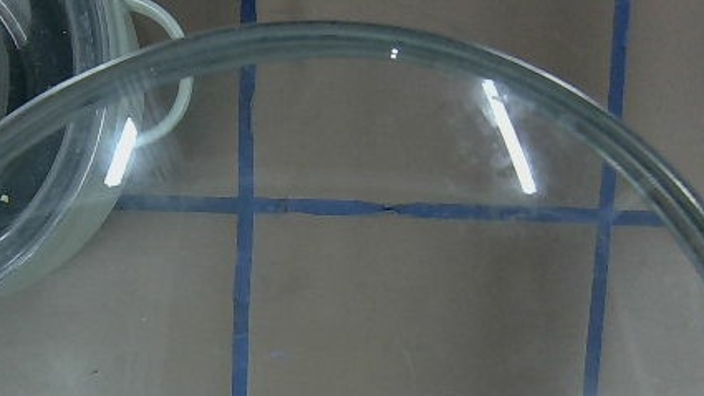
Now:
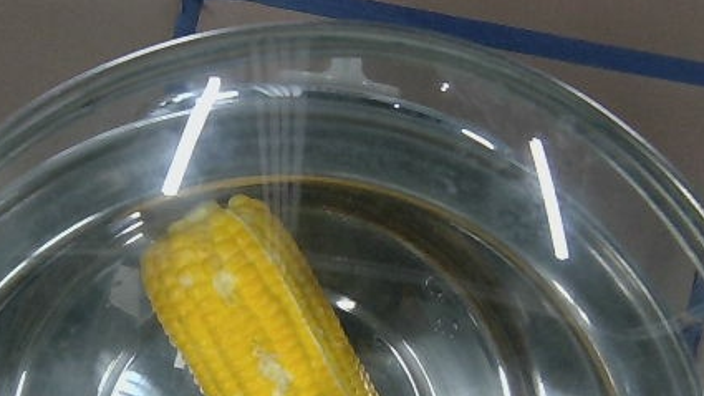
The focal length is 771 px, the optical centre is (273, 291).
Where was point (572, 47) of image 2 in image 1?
out of view
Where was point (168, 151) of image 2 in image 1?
out of view
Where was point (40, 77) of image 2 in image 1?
out of view
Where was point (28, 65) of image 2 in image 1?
out of view
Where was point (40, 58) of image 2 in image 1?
out of view
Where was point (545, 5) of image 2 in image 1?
out of view
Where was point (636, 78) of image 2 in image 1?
out of view
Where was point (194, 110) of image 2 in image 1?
out of view
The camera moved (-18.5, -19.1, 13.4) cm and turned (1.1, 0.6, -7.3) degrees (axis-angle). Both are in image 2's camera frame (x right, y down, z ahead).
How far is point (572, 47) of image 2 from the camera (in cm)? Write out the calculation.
Same point in image 1: out of view, so can't triangulate
Depth ≈ 32.4 cm
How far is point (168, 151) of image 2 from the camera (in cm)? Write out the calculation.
Same point in image 1: out of view, so can't triangulate
Depth ≈ 20.3 cm
